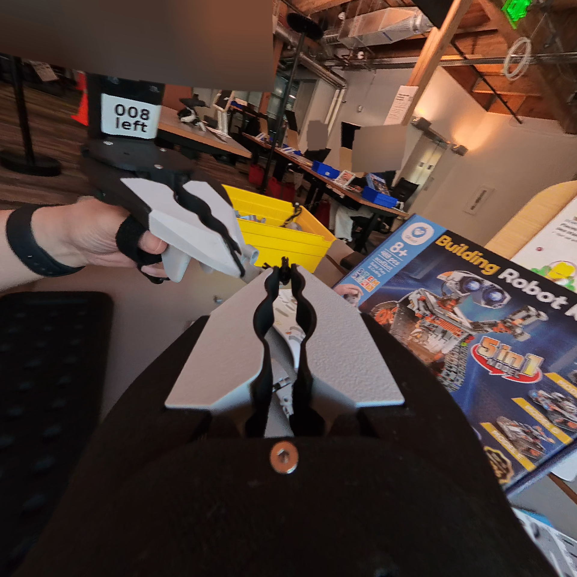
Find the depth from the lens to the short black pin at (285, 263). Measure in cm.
Approximately 14.2 centimetres.
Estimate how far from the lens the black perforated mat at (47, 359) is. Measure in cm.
Estimated at 21.5 centimetres.
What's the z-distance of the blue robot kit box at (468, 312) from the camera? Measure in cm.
It's roughly 31.8 centimetres from the lens.
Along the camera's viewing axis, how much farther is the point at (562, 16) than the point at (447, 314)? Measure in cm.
Roughly 276.7 centimetres farther from the camera.
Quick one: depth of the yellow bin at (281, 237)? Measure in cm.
Approximately 49.0 centimetres.
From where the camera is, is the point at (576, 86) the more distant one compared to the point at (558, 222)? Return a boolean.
True
